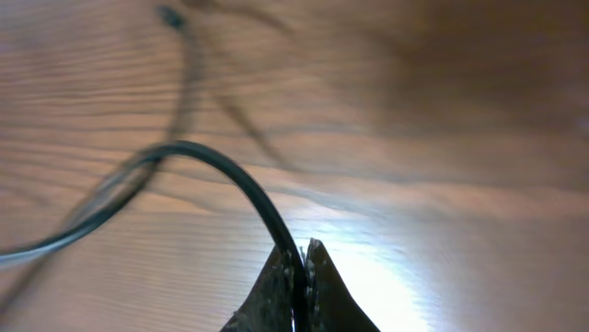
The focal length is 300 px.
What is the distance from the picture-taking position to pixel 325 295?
2.57 inches

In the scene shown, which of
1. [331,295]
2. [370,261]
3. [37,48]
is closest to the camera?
[331,295]

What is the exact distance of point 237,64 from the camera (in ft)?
0.63

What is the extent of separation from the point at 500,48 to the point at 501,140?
0.149 feet

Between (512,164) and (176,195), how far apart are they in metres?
0.21

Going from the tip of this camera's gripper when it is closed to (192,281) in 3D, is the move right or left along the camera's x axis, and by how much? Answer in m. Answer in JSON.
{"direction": "left", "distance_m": 0.073}

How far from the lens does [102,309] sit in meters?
0.26

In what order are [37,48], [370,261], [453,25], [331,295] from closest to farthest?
1. [331,295]
2. [453,25]
3. [370,261]
4. [37,48]

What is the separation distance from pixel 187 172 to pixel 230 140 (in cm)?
4.2

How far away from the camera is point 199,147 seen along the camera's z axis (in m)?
0.21

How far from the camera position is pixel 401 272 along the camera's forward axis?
17.2cm

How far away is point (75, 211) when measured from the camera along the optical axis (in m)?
0.25

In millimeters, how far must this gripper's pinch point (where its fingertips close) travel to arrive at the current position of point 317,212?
91

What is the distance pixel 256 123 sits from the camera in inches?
7.53

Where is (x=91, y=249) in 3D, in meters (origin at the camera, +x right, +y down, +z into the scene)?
(-0.170, 0.072, 0.251)

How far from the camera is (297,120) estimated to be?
182 mm

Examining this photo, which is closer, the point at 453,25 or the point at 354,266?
the point at 453,25

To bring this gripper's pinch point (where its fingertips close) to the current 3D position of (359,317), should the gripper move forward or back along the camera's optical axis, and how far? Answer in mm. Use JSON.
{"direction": "back", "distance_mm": 39}

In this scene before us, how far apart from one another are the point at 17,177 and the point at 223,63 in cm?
23.6

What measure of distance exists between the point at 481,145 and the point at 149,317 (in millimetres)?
265

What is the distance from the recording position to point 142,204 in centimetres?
22.8

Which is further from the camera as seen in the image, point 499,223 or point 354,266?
point 354,266

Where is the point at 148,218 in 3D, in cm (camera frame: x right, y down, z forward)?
(-10.9, 4.1, 22.8)

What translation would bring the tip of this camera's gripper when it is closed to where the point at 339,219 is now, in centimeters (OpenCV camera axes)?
(2.9, -0.2, 8.5)

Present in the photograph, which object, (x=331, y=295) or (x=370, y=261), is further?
(x=370, y=261)

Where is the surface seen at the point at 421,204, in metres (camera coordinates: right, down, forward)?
(0.071, 0.022, 0.164)

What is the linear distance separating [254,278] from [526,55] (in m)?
0.20
